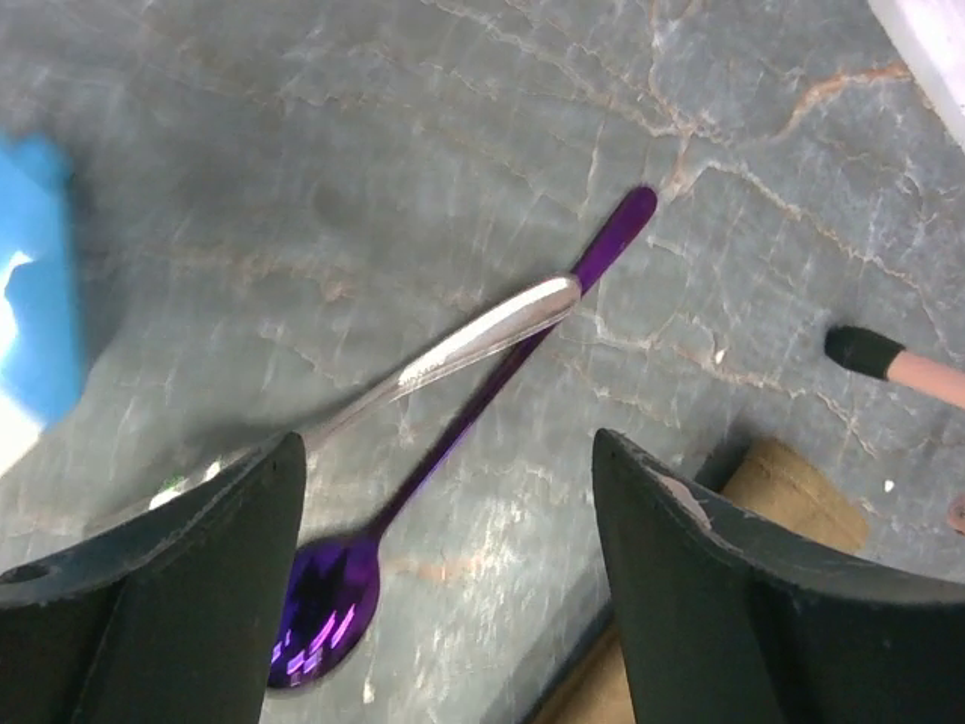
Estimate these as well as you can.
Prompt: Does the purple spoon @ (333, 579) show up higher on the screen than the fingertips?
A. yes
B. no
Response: B

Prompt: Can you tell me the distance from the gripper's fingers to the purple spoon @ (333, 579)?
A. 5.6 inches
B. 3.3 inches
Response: B

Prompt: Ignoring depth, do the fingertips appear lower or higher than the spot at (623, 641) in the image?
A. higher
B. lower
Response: A

